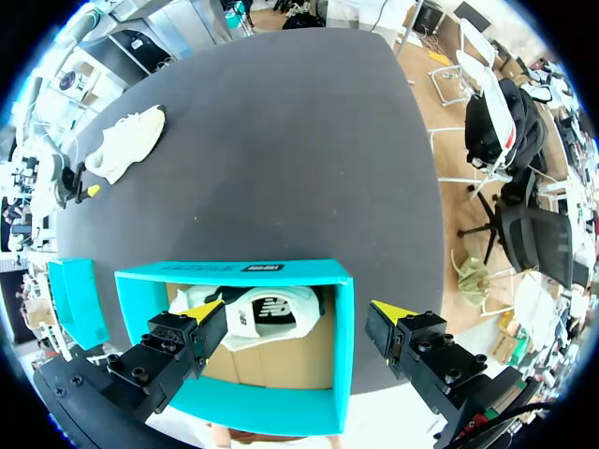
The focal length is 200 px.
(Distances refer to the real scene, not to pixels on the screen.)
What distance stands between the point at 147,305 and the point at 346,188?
0.448 metres

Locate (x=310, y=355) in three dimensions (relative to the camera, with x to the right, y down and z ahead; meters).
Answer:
(0.024, 0.248, 0.330)

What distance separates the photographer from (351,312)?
0.638 feet

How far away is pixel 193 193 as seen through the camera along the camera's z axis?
0.359 meters

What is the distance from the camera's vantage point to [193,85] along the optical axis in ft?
1.213

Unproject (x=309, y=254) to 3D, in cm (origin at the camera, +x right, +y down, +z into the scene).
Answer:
(1.9, 4.4, 34.0)

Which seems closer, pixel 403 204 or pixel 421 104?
pixel 403 204

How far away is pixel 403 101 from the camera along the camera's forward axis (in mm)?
331

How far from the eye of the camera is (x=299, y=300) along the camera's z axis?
241mm

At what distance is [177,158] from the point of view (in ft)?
1.195

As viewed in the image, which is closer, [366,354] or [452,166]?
[366,354]

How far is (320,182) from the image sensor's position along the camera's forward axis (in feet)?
1.120

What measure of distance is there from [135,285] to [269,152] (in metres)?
0.361

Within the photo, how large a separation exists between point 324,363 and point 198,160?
48.8cm

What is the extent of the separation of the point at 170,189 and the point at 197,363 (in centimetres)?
40.8

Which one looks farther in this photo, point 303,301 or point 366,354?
point 366,354

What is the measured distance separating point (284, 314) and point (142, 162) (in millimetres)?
497

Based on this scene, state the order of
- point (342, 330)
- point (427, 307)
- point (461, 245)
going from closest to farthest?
1. point (342, 330)
2. point (427, 307)
3. point (461, 245)

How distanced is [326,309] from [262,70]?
1.774 ft

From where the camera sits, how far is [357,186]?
33.7 centimetres

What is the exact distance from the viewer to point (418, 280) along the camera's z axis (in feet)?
1.065

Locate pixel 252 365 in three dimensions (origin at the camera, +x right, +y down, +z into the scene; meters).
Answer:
(-0.096, 0.286, 0.336)

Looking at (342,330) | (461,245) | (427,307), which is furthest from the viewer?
(461,245)
